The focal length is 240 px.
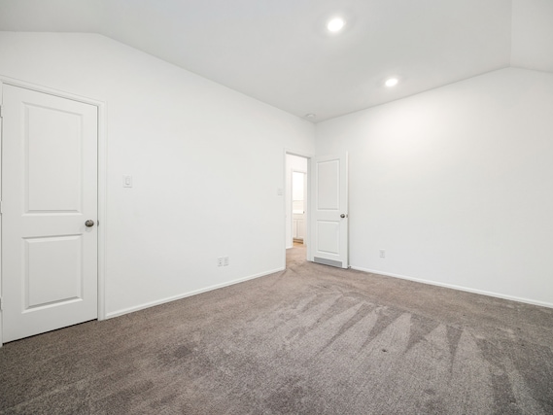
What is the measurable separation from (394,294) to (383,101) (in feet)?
9.57

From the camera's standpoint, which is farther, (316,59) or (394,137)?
(394,137)

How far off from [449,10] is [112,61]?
312cm

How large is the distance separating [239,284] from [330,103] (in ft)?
10.4

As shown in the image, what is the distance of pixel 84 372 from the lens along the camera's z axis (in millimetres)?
1585

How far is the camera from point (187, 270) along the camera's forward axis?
9.64 ft

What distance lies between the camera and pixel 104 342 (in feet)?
6.35

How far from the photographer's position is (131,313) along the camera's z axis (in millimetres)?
2464

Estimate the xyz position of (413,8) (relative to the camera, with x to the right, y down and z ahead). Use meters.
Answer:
(1.13, -1.65, 2.04)

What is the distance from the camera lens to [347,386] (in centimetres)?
152

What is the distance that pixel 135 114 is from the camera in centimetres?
253

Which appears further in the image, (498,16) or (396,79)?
(396,79)

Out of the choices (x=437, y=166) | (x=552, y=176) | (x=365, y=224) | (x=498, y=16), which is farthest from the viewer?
(x=365, y=224)

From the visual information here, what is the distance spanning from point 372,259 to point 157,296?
10.8ft

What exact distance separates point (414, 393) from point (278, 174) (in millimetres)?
3254

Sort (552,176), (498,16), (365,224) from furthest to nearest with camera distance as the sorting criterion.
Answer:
(365,224) → (552,176) → (498,16)

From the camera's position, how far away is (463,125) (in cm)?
328

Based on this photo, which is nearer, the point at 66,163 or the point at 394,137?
the point at 66,163

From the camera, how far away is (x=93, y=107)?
2.28 meters

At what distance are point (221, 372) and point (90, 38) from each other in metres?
3.13

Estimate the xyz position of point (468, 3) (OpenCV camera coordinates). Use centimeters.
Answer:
(155, -165, 200)

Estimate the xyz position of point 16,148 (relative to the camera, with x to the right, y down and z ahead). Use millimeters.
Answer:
(-2115, -479, 1900)

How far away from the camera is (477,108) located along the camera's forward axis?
3170 mm
